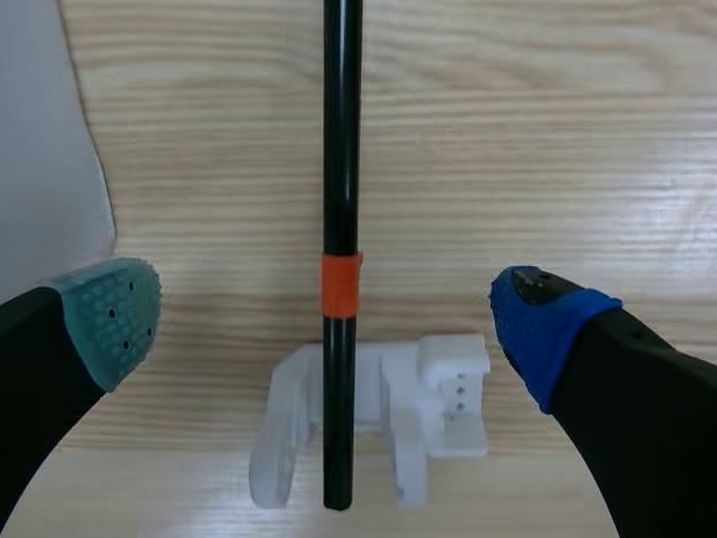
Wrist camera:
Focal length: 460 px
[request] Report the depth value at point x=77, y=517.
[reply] I'd say 237 millimetres.
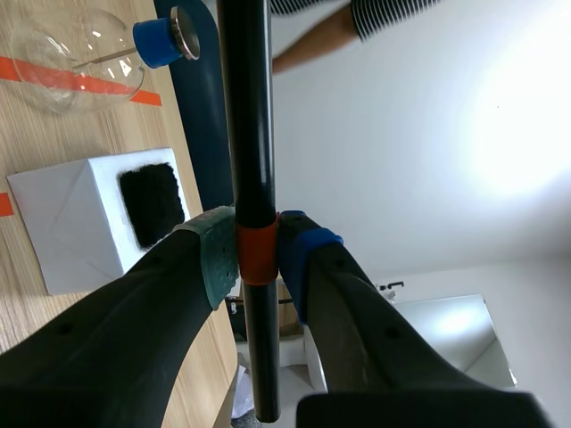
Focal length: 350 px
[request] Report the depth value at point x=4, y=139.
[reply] I'd say 289 millimetres.
